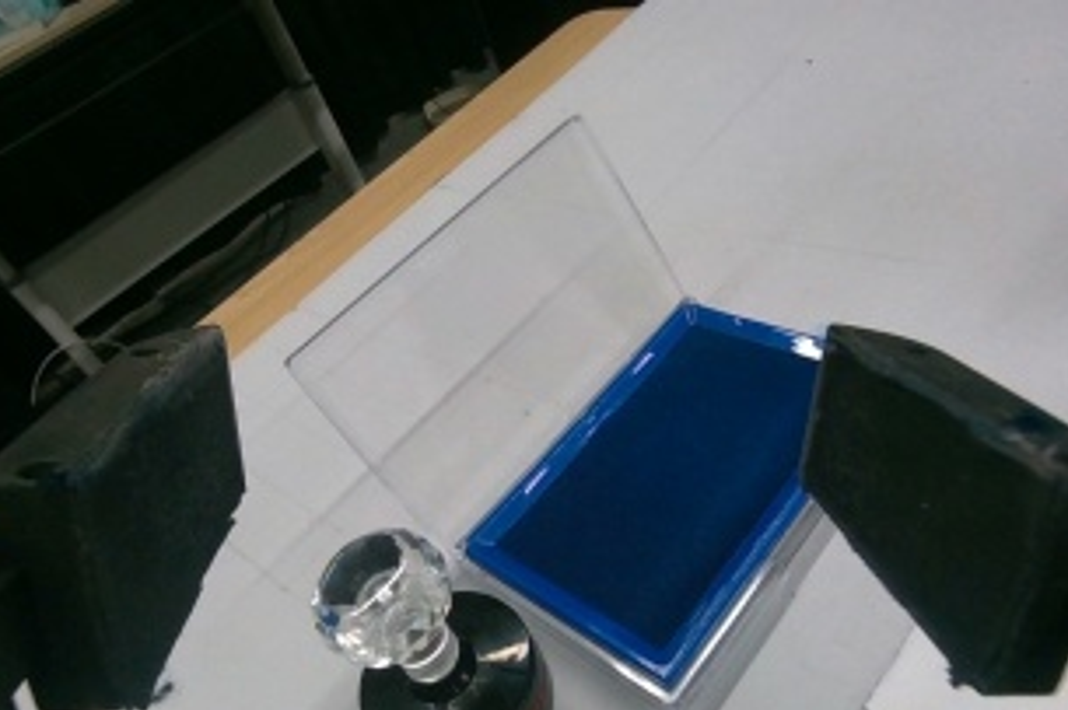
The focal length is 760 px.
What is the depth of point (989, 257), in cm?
28.3
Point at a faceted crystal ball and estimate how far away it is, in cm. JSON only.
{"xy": [383, 596], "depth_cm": 17.7}
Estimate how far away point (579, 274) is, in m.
0.28
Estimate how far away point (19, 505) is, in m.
0.07
